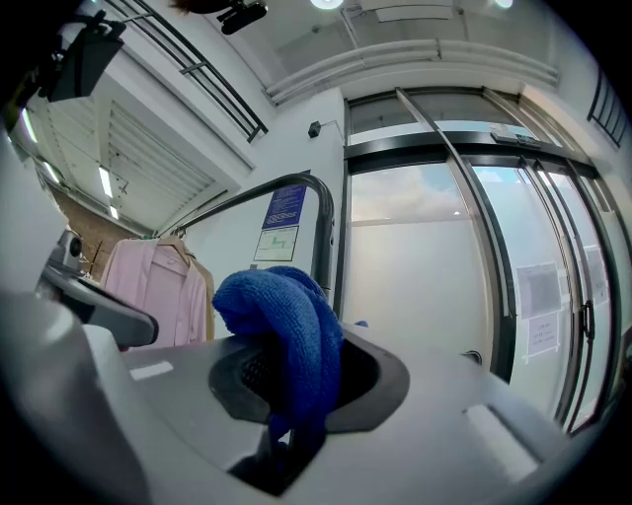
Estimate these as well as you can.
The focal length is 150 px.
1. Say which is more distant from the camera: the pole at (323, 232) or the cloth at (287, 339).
The pole is the more distant one.
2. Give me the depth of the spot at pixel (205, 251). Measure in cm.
128.2 centimeters from the camera.
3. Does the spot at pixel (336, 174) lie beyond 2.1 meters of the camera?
no
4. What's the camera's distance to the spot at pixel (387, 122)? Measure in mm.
Estimated at 1432 millimeters.
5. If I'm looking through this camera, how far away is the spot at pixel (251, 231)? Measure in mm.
Its depth is about 998 millimeters.
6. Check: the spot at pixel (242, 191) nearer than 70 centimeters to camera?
no
